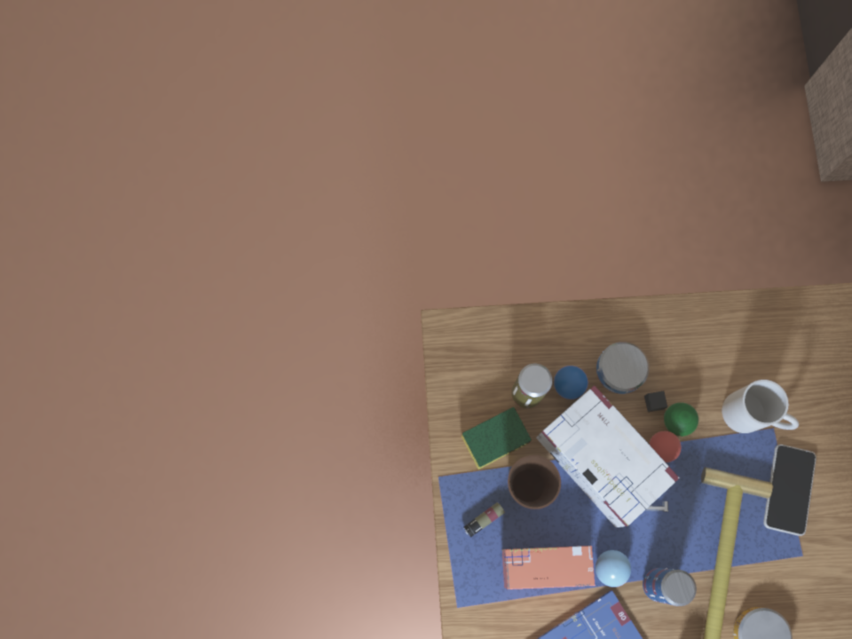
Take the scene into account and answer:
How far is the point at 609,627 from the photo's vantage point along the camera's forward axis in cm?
152.6

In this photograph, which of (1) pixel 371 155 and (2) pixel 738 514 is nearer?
(2) pixel 738 514

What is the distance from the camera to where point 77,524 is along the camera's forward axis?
7.874 feet

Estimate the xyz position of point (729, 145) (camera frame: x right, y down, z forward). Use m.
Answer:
(0.842, -0.484, 2.645)

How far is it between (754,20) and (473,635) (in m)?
2.02

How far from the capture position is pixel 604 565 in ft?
4.95

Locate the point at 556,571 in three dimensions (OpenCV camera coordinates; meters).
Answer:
(0.205, 0.393, 1.488)

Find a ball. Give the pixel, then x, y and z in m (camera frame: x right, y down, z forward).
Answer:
(571, 382), at (0.240, 0.103, 1.575)

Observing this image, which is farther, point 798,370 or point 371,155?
point 371,155

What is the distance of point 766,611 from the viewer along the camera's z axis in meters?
1.51

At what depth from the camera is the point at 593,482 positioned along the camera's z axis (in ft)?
4.91

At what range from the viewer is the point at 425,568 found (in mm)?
2376

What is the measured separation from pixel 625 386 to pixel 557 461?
0.552 feet

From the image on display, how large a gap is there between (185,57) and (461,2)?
806mm

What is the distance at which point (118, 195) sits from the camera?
260.8 cm

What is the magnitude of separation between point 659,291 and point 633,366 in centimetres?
99.4

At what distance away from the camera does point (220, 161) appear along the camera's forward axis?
8.637 feet
